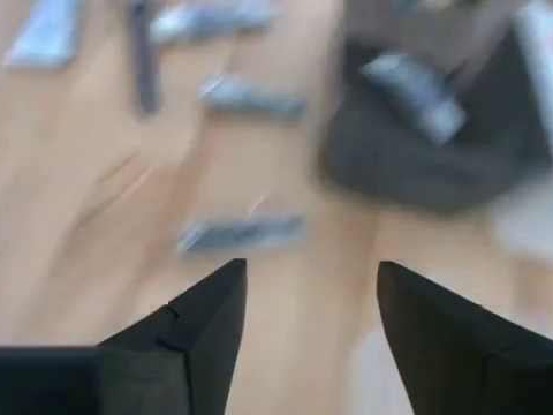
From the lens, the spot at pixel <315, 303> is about 228 mm away.
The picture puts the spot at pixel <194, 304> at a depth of 74 mm.
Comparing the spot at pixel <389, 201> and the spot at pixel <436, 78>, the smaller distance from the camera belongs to the spot at pixel <389, 201>.
